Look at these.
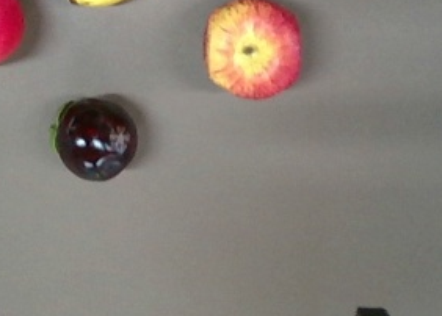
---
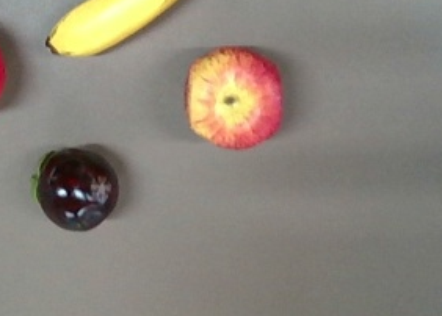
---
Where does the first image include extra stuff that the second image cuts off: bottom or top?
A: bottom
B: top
A
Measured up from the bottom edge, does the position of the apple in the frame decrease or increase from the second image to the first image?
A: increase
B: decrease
A
